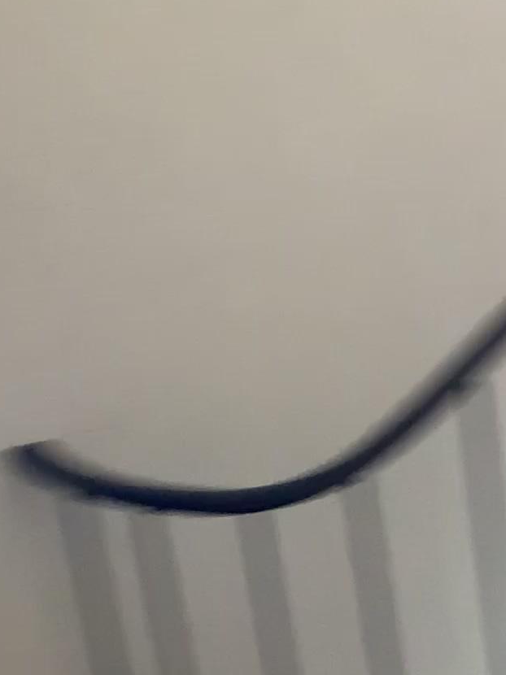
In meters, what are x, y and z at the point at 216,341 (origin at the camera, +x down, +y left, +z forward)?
(0.01, 0.05, 1.97)

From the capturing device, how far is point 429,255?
2055mm

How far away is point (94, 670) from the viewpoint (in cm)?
204

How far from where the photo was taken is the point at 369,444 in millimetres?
2052

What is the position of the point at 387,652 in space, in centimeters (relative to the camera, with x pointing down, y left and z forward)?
(53, -23, 223)

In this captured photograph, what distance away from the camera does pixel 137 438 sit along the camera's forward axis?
77.6 inches

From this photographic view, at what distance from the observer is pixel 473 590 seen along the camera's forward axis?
2.23 meters

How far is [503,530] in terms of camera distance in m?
2.24

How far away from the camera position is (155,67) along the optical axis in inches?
72.4

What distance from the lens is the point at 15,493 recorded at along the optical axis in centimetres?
193

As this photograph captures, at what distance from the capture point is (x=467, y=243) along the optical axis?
6.80ft

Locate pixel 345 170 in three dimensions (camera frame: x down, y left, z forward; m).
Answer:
(-0.25, -0.14, 1.97)
